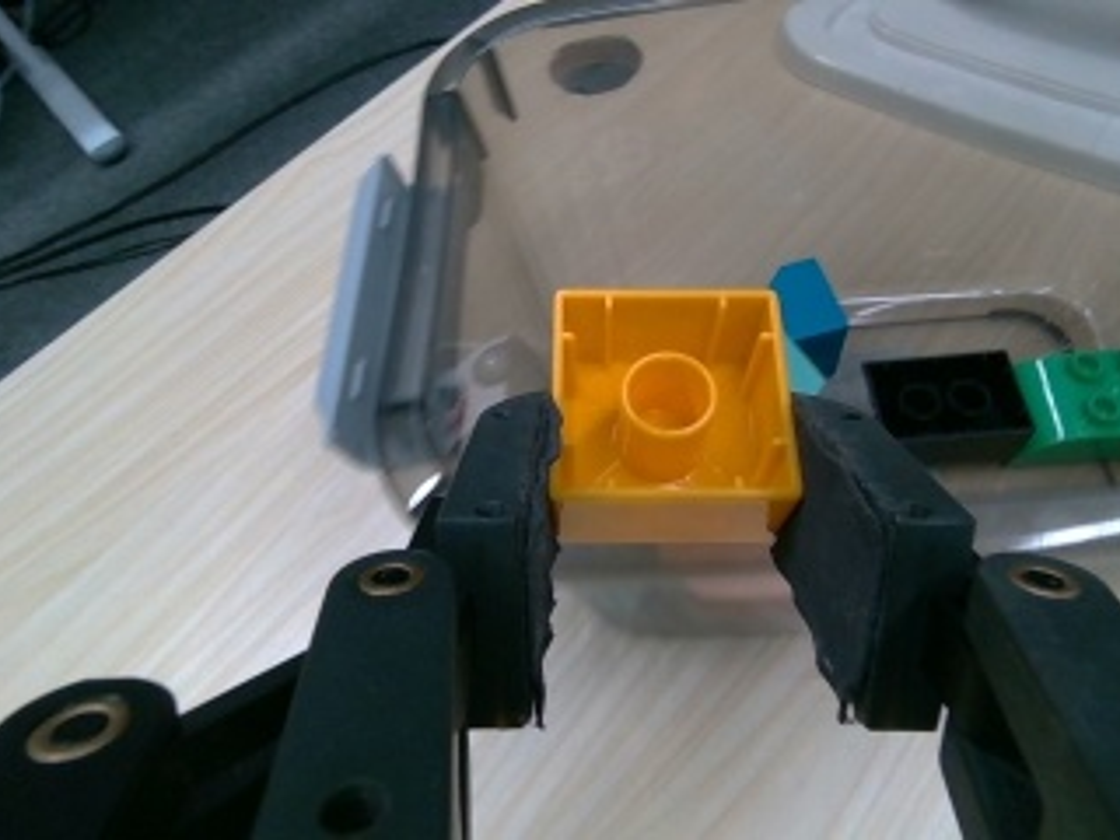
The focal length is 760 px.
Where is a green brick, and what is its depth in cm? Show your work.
Pixel: (1104, 411)
Opposite edges: (1094, 351), (1099, 456)
Apparent span = sqrt((1099 - 1094)^2 + (456 - 351)^2) = 105 px
Real span ≈ 3.5 cm
Distance from the camera = focal length * real span / apparent span = 760 * 3.5 / 105 = 25.3 cm
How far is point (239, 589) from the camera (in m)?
0.277
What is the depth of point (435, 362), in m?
0.162
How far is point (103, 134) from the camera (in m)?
1.448
